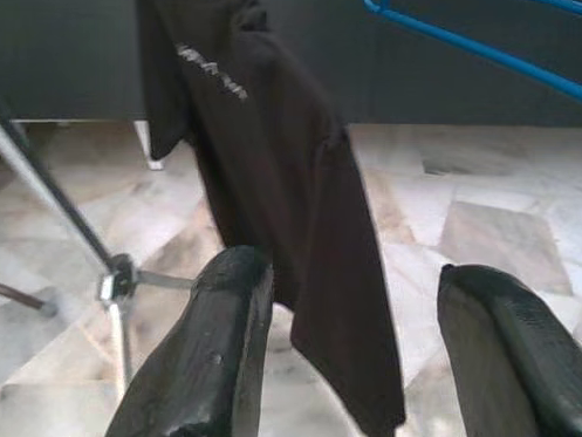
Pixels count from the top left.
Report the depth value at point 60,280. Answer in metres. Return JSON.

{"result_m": 1.139}

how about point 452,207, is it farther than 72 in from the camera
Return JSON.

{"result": false}

